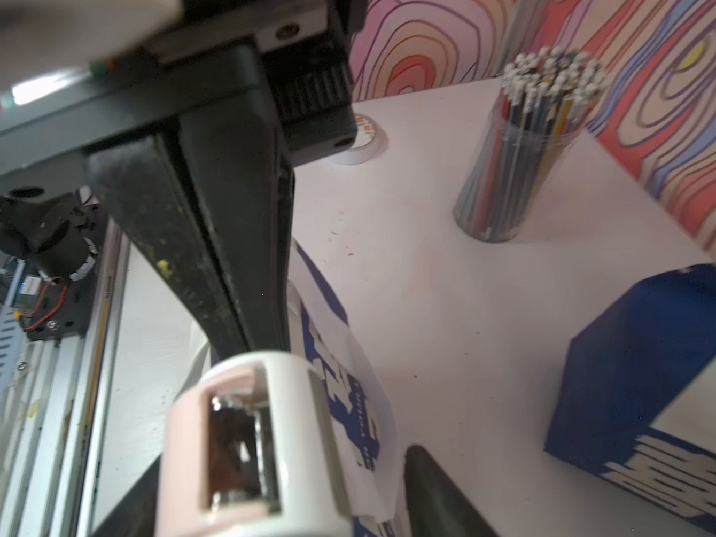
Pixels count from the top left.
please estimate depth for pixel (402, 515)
Depth: 318 millimeters.
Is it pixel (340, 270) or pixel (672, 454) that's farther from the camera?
The more distant is pixel (340, 270).
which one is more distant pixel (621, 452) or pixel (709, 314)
Pixel (621, 452) is the more distant one.
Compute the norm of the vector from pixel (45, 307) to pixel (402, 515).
roughly 442 millimeters
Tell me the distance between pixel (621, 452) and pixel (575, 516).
Straight line: 73 millimeters.
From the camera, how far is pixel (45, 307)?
It's about 375 millimeters away.
